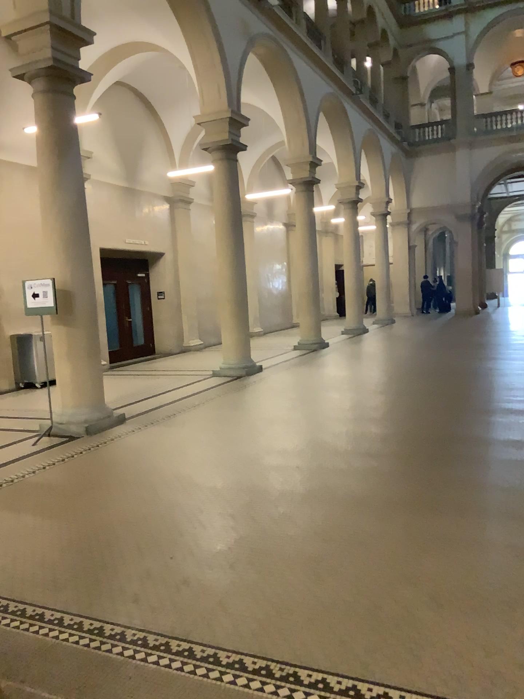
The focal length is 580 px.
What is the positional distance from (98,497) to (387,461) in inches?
92.9

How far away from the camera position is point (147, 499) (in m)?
4.35

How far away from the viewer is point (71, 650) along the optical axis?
257 cm

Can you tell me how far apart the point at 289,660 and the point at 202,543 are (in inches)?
49.5

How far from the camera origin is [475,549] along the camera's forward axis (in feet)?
10.8

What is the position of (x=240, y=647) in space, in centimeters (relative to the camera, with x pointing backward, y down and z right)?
(-251, 132, -9)

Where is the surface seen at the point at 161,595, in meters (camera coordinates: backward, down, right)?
(-2.98, 1.30, -0.51)

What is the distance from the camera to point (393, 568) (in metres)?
3.12

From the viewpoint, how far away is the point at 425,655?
239 centimetres

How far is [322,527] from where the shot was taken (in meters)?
3.69

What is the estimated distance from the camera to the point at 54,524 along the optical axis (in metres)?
3.99

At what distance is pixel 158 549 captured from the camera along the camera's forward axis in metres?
3.52

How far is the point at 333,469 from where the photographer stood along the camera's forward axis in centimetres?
477

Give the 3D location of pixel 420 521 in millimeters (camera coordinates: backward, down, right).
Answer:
(-3686, 1142, 1014)
